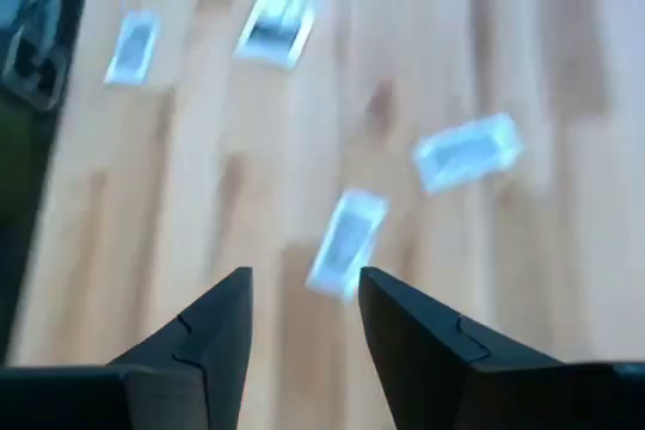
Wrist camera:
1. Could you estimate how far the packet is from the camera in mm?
252 mm.
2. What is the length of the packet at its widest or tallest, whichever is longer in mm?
73 mm.
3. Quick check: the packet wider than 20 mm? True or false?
True.
